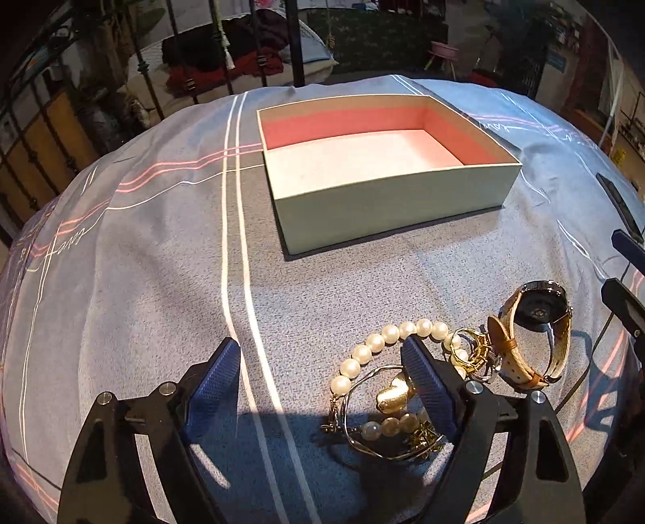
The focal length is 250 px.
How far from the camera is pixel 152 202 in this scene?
19.3 centimetres

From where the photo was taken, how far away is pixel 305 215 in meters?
0.134

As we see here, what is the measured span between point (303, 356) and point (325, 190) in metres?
0.085

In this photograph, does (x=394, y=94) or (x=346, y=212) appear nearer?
(x=346, y=212)

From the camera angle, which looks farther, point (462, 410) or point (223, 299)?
point (223, 299)

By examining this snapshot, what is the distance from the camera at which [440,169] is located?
0.424 feet

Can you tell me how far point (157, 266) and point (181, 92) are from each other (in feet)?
4.238

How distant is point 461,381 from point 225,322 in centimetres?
11.9

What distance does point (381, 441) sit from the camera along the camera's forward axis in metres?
0.094

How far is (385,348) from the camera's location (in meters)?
0.122

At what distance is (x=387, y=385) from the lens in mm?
111

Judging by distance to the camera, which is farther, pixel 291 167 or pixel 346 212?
pixel 291 167

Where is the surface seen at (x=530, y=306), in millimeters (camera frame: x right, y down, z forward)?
(127, 21, 111)

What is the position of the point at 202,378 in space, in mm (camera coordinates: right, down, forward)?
(-42, 38, 74)

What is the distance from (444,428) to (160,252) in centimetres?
19.6

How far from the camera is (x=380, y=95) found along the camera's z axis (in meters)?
0.209

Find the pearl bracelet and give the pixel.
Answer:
(390, 333)

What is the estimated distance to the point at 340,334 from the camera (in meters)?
0.126
